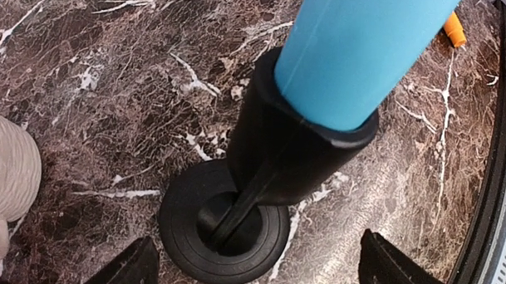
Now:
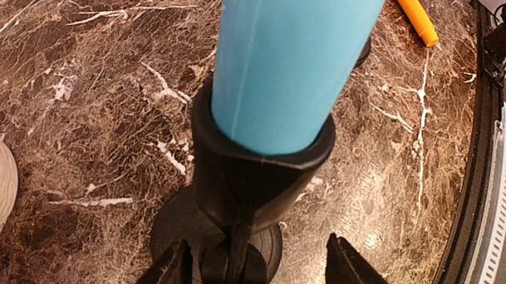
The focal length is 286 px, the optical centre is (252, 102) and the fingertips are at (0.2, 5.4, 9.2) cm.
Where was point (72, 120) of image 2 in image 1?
[99, 110]
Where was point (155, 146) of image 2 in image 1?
[184, 139]
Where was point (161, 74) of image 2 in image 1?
[190, 65]
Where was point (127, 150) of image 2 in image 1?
[155, 142]
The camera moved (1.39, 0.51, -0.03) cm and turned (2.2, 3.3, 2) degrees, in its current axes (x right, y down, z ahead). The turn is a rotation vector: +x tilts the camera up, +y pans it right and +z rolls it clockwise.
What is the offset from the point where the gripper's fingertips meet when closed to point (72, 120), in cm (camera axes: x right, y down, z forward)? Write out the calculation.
Same point in image 1: (99, 110)
Lens distortion: too large to triangulate
Depth: about 24.6 cm
Right of the camera: about -17.9 cm
Down from the camera: about 1.9 cm
From the fingertips = (right, down, depth) - fingertips = (-17.9, 1.9, 24.6) - (0.2, 5.4, 9.2) = (-18.1, -3.5, 15.4) cm
If I closed now, would that point be between the fingertips? no
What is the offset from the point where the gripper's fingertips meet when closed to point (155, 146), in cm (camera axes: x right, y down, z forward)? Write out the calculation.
Same point in image 1: (184, 139)
Lens distortion: too large to triangulate
Depth: about 25.4 cm
Right of the camera: about -9.0 cm
Down from the camera: about 4.1 cm
From the fingertips = (right, down, depth) - fingertips = (-9.0, 4.1, 25.4) - (0.2, 5.4, 9.2) = (-9.2, -1.3, 16.2) cm
If I closed now, would that point be between the fingertips? no
